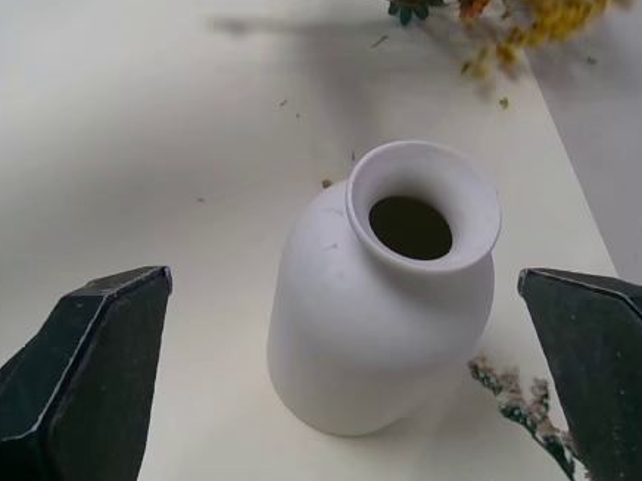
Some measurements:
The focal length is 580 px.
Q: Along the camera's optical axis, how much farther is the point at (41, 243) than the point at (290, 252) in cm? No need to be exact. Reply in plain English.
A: Around 9 cm deeper.
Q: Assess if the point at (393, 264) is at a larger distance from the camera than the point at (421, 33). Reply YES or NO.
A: NO
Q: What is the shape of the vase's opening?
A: Round.
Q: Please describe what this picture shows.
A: A plain white vase stands on a pale surface between two dark gripper fingers, with pieces of dried or artificial flowers lying nearby.
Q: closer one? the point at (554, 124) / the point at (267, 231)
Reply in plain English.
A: It's the point at (267, 231).
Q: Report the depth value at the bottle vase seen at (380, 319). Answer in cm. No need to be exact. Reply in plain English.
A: 19 cm from the camera.
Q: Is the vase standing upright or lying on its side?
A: Standing upright.
